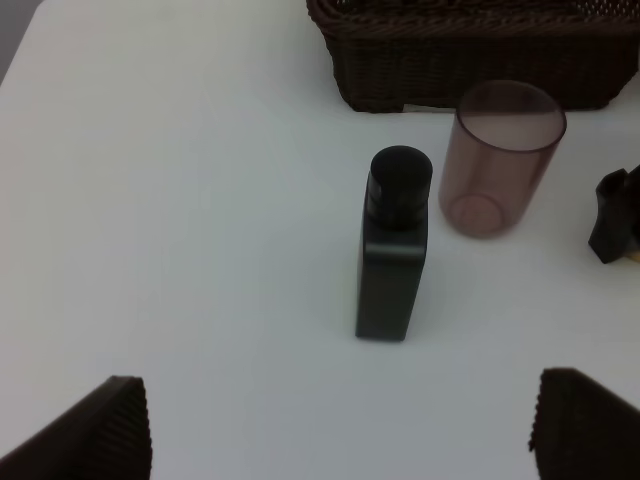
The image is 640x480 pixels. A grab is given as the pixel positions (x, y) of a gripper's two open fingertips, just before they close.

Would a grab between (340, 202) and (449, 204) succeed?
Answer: Yes

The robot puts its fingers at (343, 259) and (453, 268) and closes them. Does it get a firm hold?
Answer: No

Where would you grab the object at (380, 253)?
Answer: [[343, 216], [448, 219]]

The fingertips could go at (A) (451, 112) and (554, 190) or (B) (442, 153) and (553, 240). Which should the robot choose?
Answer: A

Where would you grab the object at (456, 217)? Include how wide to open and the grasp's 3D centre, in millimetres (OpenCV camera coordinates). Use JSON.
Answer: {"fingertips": [[434, 129], [568, 167]], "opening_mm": 87, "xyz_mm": [114, -62, 395]}

